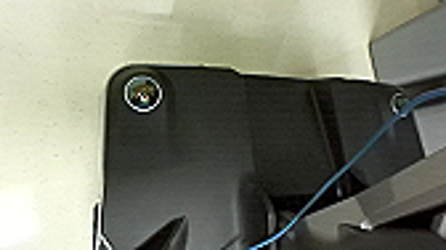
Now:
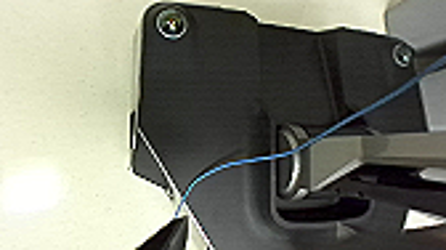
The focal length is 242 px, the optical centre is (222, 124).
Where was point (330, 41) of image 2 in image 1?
[324, 92]
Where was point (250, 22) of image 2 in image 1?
[236, 79]
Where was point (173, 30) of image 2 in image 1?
[145, 102]
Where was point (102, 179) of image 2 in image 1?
out of view
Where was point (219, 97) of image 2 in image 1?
[204, 179]
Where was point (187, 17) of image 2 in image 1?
[161, 83]
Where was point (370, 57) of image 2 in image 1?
[367, 107]
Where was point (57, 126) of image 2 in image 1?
[7, 200]
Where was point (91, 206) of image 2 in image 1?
out of view
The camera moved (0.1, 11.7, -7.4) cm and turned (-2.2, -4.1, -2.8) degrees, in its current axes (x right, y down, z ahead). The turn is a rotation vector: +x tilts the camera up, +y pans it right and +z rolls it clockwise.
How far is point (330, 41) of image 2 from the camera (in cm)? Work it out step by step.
Match in image 1: (324, 92)
Lens distortion: small
Without the rotation = (324, 92) rotated by (2.2, 4.1, 2.8) degrees = (347, 87)
Shift in y = 87 - 41 = 46 px
Pixels from centre = 87 - 124 = -37 px
Depth = (focal length · move down - pixels from centre · move ahead) / shift = (242 · 11.7 - (-37) · (-7.4)) / 46 = (2831.4 - 273.8) / 46 = 2557.6 / 46 = 55.6 cm
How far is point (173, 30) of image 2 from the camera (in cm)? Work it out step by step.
Match in image 1: (145, 102)
Lens distortion: small
Without the rotation = (145, 102) rotated by (2.2, 4.1, 2.8) degrees = (165, 90)
Shift in y = 90 - 30 = 60 px
Pixels from centre = 90 - 124 = -34 px
Depth = (focal length · move down - pixels from centre · move ahead) / shift = (242 · 11.7 - (-34) · (-7.4)) / 60 = (2831.4 - 251.6) / 60 = 2579.8 / 60 = 43.0 cm
